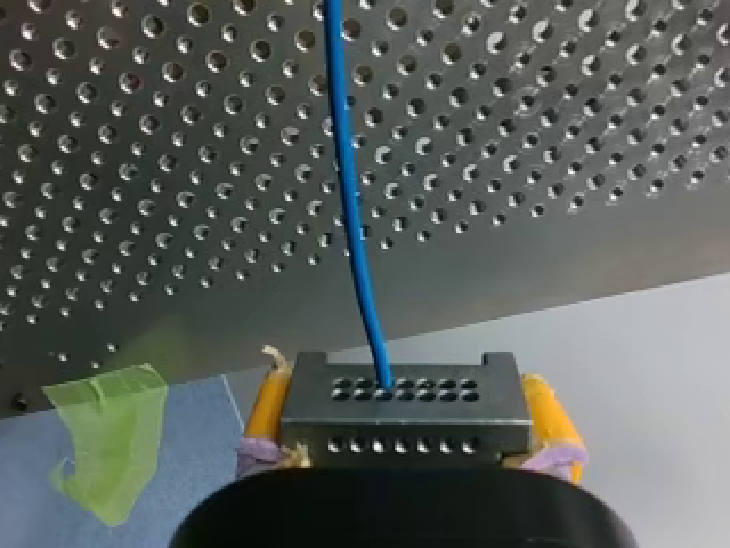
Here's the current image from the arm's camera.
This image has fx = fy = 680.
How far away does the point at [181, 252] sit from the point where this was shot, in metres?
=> About 0.365 m.
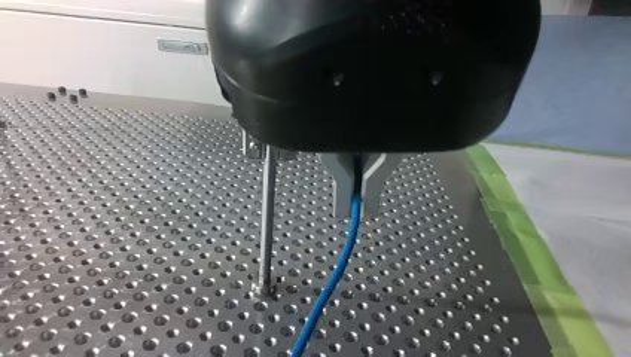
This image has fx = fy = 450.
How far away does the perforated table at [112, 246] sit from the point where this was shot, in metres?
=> About 0.349 m.
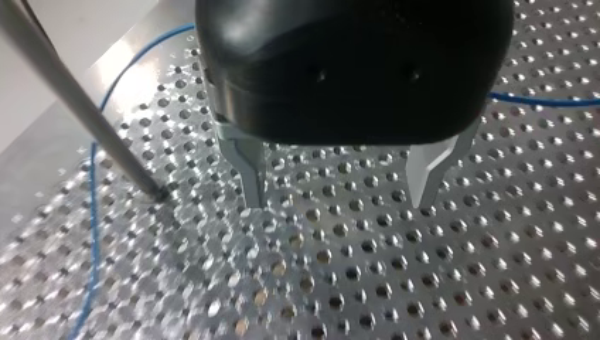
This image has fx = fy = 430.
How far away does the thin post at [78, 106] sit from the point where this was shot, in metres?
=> About 0.194 m.
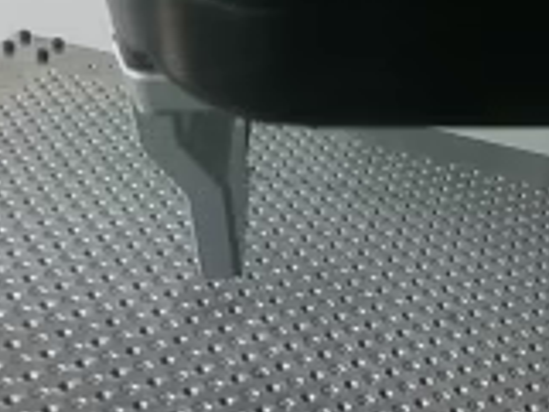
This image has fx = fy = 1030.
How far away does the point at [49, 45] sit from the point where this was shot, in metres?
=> About 0.931 m.
